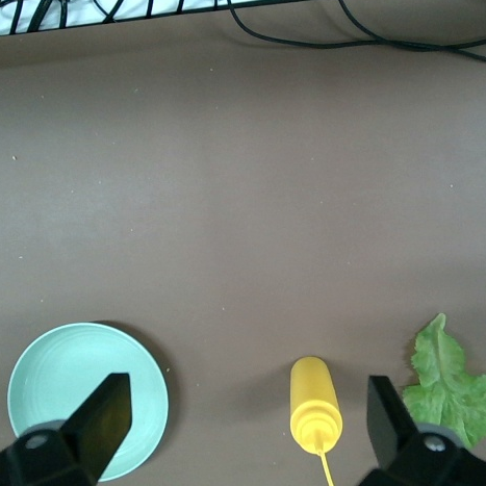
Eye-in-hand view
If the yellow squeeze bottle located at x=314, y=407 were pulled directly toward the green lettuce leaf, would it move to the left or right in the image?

Right

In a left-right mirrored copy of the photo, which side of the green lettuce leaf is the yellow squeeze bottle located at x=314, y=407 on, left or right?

Right

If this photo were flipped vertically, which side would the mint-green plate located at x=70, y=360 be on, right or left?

Left

